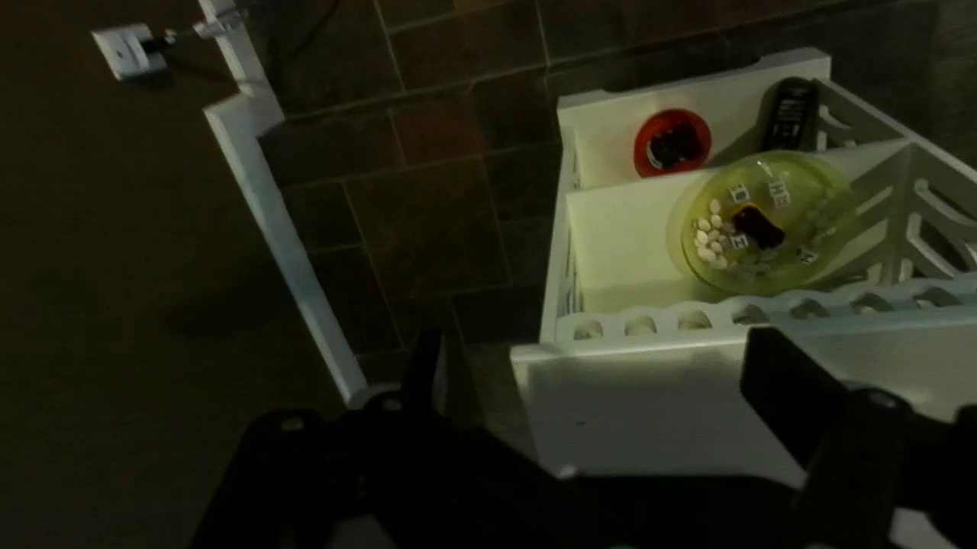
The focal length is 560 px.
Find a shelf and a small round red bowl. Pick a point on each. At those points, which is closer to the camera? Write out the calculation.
Shelf: at (649, 416), depth: about 40.7 cm
Small round red bowl: at (675, 115), depth: about 88.1 cm
Comparison: 40.7 < 88.1
Closer to the camera: shelf
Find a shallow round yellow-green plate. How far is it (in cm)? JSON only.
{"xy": [810, 171], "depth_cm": 60.3}
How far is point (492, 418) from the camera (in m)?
1.522
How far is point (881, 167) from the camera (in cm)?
61.1
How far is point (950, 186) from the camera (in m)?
0.529
